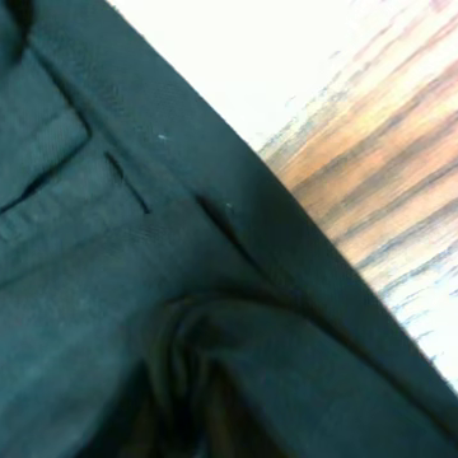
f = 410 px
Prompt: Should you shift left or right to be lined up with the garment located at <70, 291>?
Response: left

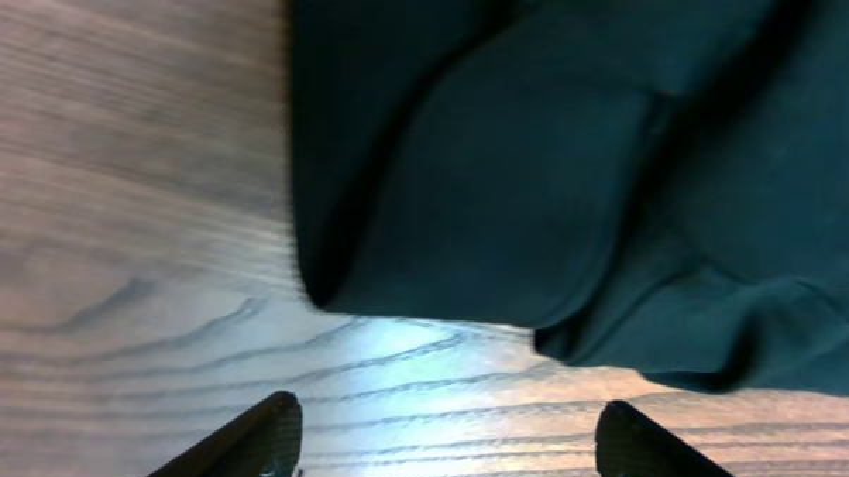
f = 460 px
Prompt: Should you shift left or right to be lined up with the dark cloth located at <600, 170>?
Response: right

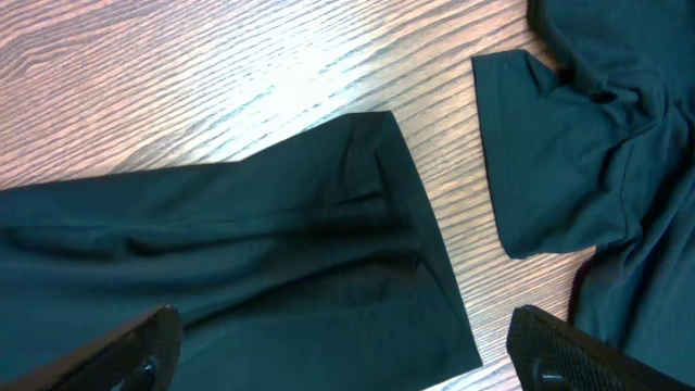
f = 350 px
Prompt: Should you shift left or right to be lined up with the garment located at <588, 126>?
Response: right

